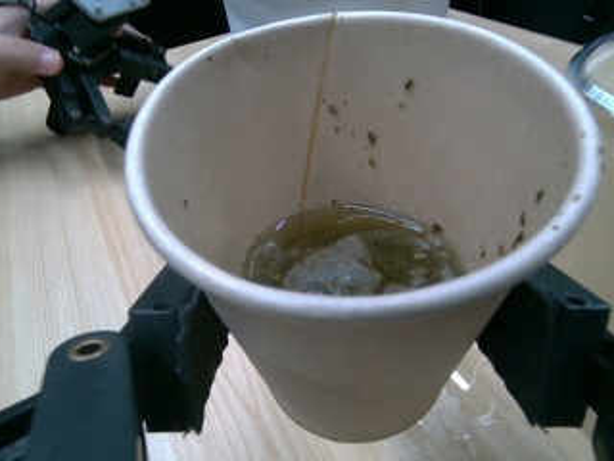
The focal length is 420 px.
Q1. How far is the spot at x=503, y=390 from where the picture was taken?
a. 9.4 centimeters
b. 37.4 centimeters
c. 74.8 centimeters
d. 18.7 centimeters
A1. d.

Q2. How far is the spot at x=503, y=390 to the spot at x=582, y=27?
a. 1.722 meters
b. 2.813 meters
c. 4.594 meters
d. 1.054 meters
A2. a.

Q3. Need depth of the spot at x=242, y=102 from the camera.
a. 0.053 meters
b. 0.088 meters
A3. b.

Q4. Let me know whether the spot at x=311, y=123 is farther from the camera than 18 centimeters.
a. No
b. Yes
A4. a.

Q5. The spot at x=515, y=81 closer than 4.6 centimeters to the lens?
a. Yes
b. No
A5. b.

